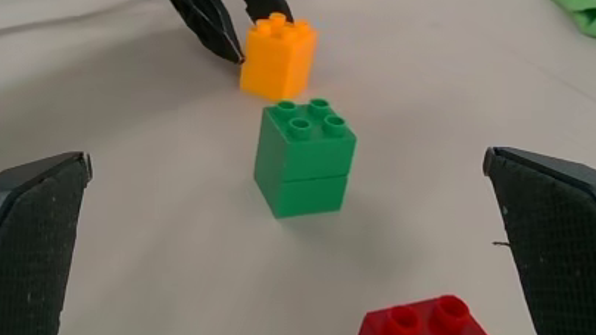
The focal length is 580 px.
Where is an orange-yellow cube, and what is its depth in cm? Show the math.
Position in the image: (280, 46)
Edge pixels: (245, 50), (310, 63)
Size in the image = √((310 − 245)² + (63 − 50)²) = 66 px
Real size ≈ 4.0 cm
Distance = focal length × real size / size in the image = 580 × 4.0 / 66 = 35.2 cm
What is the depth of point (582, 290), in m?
0.075
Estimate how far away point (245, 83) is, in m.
0.344
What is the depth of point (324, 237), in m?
0.244
